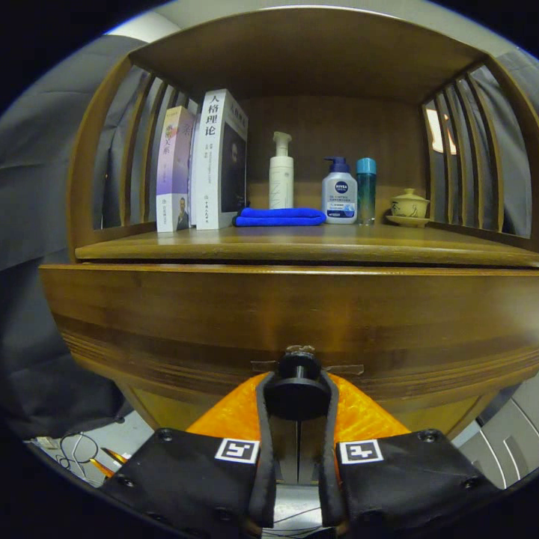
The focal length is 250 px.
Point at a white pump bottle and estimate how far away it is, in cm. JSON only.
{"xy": [281, 174], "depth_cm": 37.7}
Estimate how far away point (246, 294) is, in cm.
14.0
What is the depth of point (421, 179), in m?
0.453
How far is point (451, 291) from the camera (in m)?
0.134
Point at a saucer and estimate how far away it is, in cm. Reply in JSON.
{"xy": [409, 221], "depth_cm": 40.0}
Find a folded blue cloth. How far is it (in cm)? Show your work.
Position in the image: (280, 217)
Endpoints: (236, 217), (325, 216)
Size in the image = √((325 − 236)² + (217 − 216)²) = 89 px
Actual size ≈ 13.2 cm
Distance from the camera = focal length × actual size / size in the image = 250 × 13.2 / 89 = 37.1 cm
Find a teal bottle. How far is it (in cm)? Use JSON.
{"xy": [366, 189], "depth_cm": 38.8}
